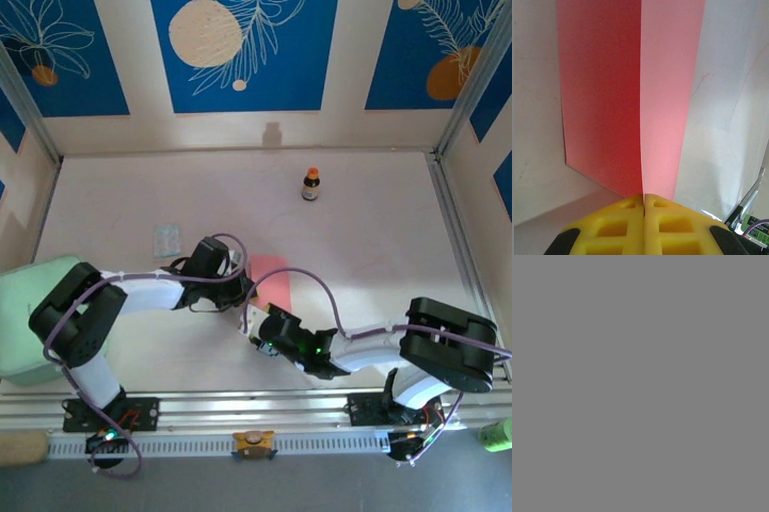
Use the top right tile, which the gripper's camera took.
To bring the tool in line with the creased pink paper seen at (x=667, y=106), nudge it right.
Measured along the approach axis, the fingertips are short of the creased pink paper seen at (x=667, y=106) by 5.9 cm.
